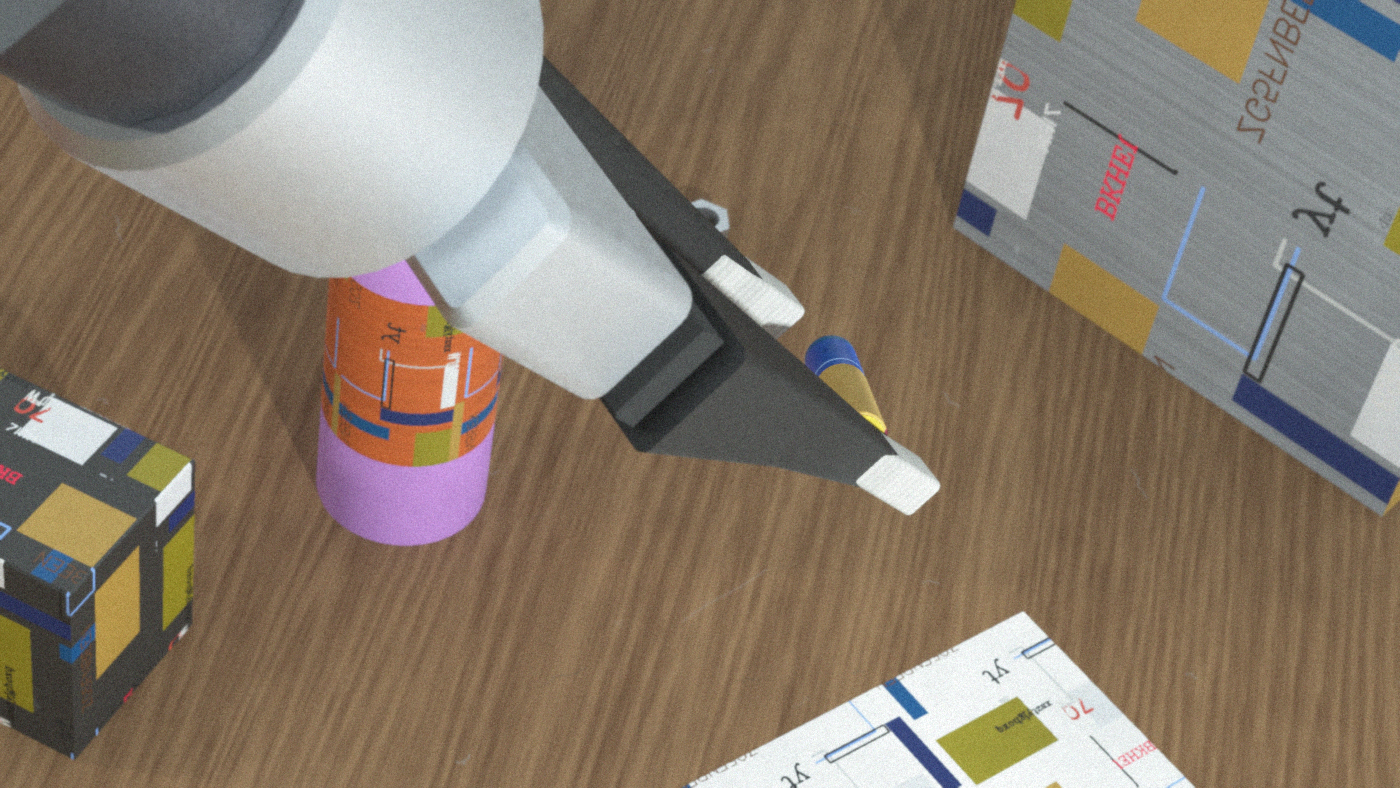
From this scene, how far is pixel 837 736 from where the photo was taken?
35.91 inches

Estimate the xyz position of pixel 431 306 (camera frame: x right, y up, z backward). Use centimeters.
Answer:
(-8.5, 2.8, -86.5)

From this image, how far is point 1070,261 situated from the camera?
1.071 metres

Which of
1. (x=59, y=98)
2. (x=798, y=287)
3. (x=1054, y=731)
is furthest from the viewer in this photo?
(x=798, y=287)

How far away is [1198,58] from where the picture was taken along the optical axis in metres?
0.980

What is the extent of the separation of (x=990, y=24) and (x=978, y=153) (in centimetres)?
15.1

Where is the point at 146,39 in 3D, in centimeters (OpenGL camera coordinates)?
(-6.8, 4.4, -33.6)

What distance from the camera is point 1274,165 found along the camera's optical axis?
3.214ft

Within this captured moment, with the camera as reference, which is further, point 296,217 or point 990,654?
point 990,654

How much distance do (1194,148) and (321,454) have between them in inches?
13.29

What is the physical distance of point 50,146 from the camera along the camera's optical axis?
1064 millimetres

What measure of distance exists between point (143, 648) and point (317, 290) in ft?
0.651

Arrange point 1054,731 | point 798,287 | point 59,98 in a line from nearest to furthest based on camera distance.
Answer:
point 59,98, point 1054,731, point 798,287

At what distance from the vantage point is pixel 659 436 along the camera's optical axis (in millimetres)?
416

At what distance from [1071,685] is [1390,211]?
0.658 feet

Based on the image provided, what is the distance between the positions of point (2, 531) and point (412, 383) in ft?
0.469

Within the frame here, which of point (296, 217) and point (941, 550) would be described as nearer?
point (296, 217)

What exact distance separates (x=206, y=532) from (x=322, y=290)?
0.426 feet

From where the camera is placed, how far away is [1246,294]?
3.337ft

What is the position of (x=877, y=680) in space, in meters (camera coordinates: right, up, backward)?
(0.061, -0.098, -0.932)

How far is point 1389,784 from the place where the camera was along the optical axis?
3.058ft

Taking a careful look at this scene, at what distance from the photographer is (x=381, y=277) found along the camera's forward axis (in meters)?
0.859

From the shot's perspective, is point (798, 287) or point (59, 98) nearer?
point (59, 98)
